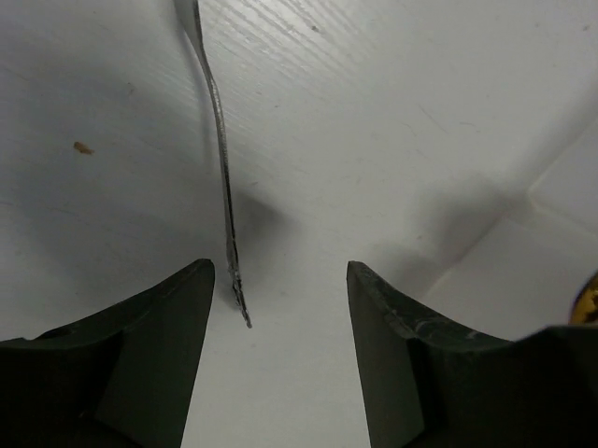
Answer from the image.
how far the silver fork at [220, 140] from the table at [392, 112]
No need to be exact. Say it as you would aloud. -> eight centimetres
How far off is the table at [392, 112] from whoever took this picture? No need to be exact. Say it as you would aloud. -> eighteen centimetres
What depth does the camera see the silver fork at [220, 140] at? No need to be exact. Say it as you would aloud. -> fifteen centimetres
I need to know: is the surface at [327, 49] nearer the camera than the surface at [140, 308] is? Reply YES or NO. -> NO
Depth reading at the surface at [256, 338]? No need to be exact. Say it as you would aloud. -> twenty-three centimetres
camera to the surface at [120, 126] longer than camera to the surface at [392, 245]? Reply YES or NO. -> NO
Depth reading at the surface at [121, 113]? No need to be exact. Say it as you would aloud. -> fourteen centimetres
